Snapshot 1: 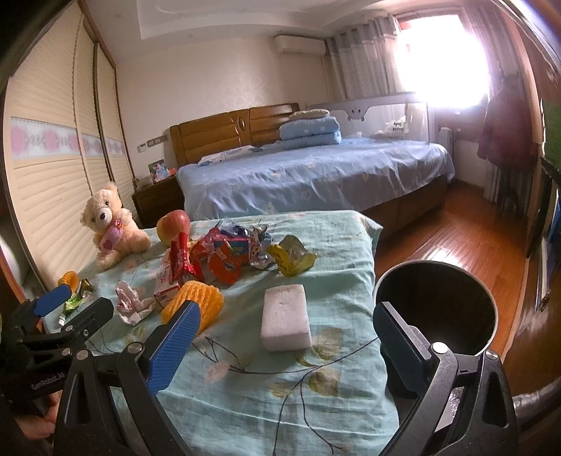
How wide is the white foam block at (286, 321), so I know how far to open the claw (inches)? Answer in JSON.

{"answer_in": 1.9}

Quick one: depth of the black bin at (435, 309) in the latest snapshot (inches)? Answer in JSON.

{"answer_in": 12.1}

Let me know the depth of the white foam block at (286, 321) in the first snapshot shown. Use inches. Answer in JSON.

{"answer_in": 8.3}

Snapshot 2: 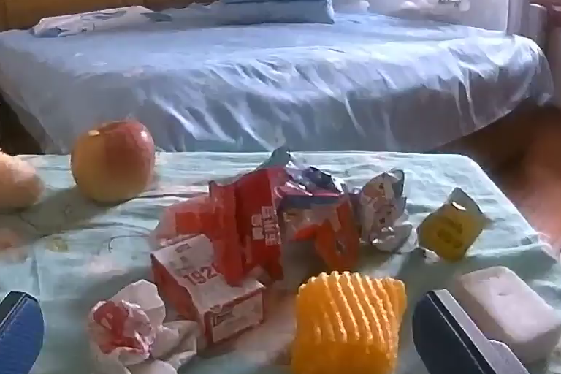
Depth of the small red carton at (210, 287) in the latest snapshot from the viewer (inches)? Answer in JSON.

{"answer_in": 11.8}

